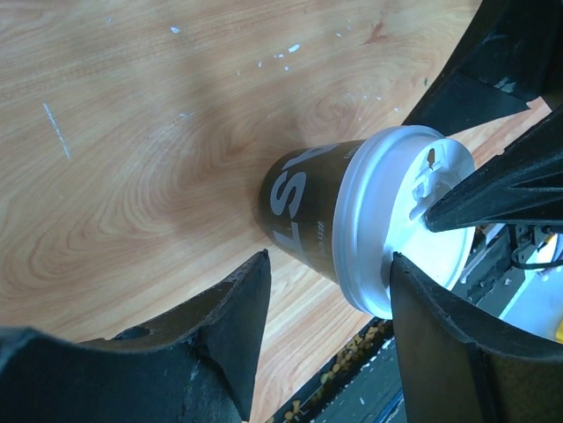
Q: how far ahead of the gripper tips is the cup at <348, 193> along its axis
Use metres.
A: Approximately 0.015 meters.
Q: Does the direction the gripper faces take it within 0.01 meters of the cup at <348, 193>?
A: No.
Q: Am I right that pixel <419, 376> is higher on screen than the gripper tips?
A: No.
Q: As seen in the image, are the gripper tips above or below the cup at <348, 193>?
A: Below.
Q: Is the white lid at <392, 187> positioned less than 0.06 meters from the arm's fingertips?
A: Yes.
